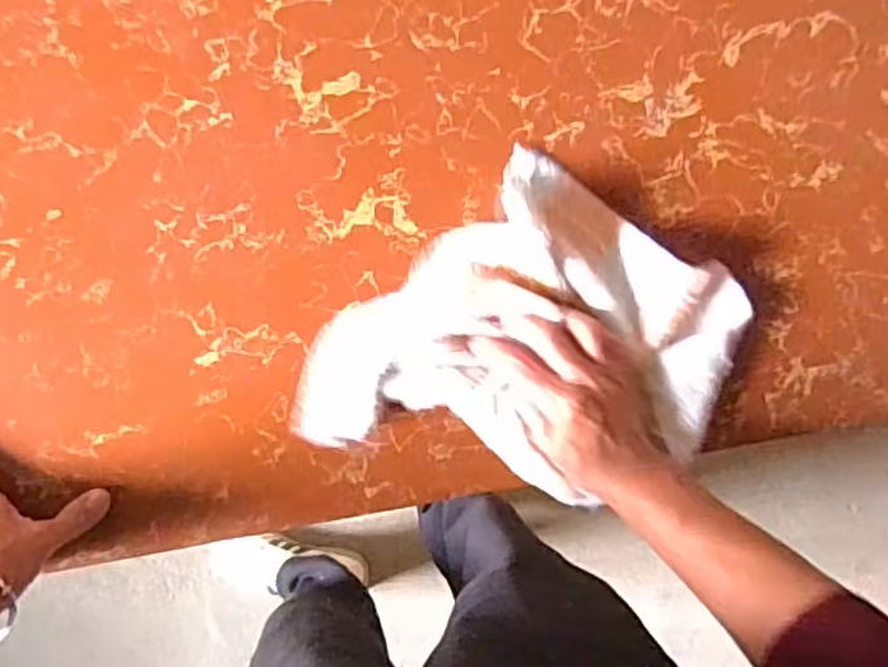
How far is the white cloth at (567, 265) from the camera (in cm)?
50.6
